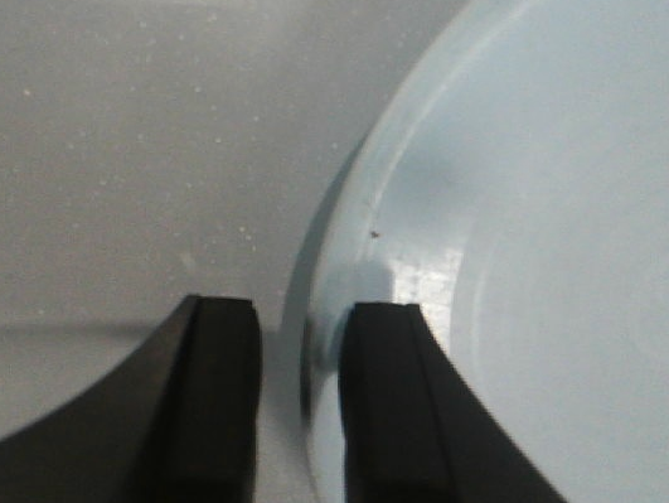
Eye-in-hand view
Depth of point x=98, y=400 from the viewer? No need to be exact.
Somewhere near 8 centimetres.
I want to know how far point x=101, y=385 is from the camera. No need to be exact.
Point x=101, y=385 sits about 8 centimetres away.
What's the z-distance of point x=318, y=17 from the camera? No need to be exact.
The depth is 12 centimetres.
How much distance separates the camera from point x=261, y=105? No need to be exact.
It's 12 centimetres away.
